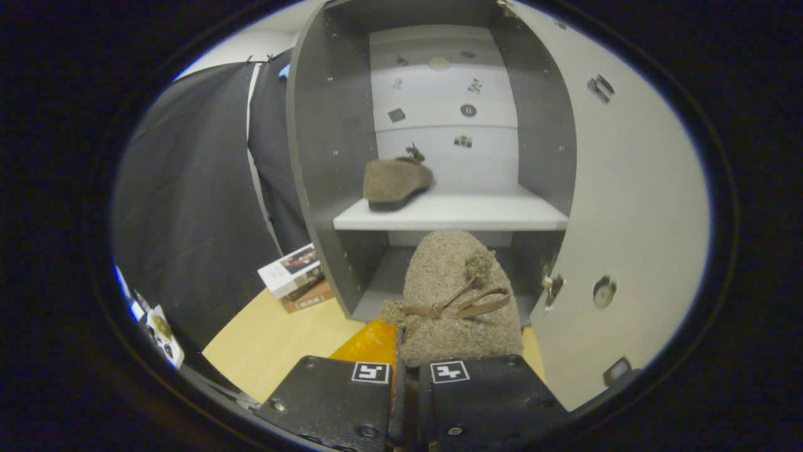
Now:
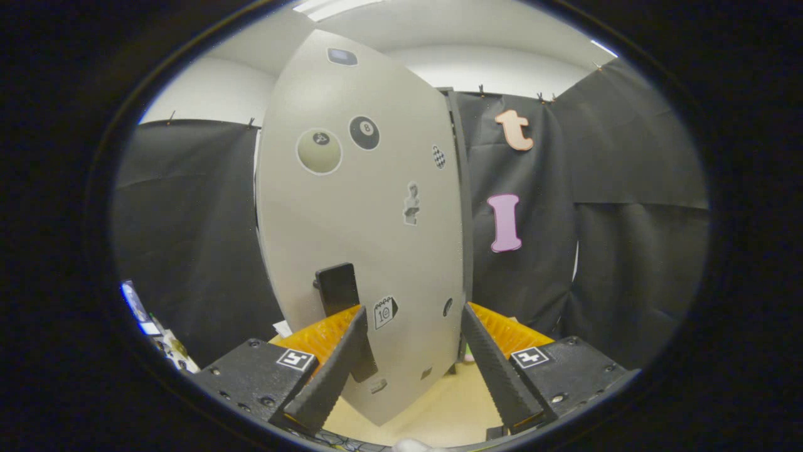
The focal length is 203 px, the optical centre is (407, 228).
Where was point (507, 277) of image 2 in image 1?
hidden
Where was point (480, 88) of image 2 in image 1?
out of view
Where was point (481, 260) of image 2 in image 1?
hidden
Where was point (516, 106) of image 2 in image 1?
out of view
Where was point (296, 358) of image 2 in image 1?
on the gripper
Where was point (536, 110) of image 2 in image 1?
out of view
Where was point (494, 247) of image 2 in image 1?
hidden
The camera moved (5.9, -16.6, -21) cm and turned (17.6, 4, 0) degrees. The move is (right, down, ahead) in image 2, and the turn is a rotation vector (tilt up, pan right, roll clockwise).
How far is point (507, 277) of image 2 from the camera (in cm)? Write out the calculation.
Same point in image 1: hidden, so can't triangulate
Depth ≈ 87.2 cm
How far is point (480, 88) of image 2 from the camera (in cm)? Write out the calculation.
Same point in image 1: out of view, so can't triangulate
Depth ≈ 77.8 cm
